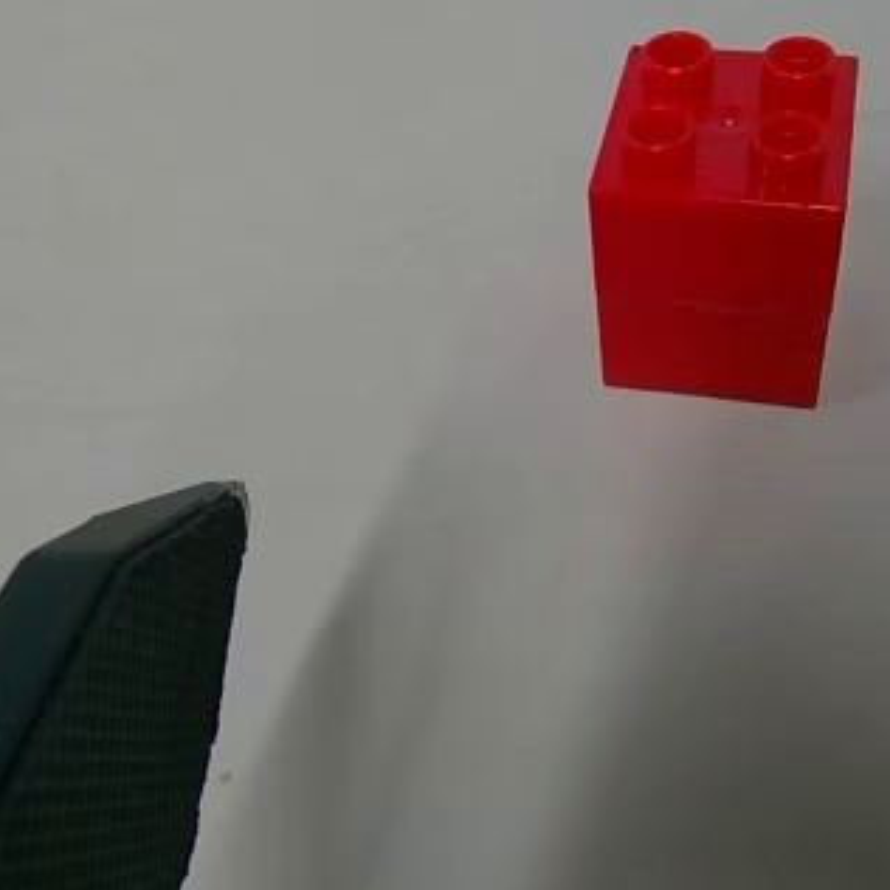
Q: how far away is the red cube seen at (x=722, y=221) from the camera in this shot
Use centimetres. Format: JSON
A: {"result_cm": 12.0}
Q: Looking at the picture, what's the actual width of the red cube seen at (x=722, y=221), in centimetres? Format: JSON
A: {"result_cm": 2.7}
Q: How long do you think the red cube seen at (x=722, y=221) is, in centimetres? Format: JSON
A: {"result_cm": 4.2}
